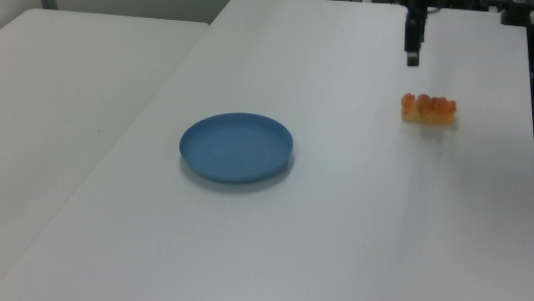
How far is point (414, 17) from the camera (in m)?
1.175
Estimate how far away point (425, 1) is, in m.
1.152
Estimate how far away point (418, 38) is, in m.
1.161
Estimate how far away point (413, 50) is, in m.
1.177
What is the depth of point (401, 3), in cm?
117.4
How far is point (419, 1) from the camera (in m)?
1.152
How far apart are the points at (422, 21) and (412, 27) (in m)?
0.048
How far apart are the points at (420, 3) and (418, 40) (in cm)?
6.5
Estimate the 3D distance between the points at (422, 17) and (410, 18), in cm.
2.9
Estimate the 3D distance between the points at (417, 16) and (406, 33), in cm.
3.9
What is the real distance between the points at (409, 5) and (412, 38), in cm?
5.9
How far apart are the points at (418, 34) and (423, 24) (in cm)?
4.3
